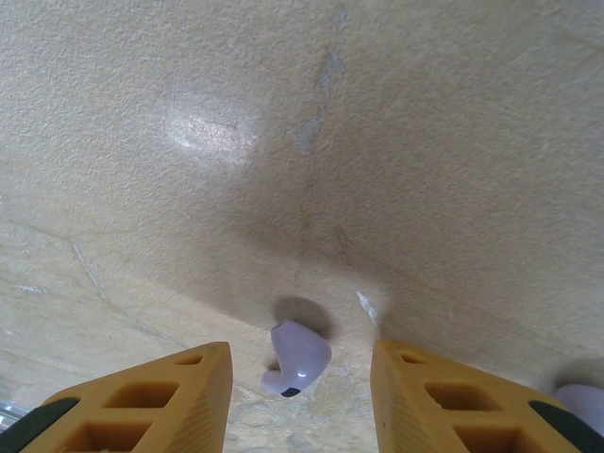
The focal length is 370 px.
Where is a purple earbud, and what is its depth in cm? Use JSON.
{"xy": [297, 357], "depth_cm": 9.0}
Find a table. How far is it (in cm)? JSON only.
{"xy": [377, 142], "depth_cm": 6.8}
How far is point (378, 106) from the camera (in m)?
0.064
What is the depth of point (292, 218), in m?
0.081
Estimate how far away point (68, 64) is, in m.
0.074
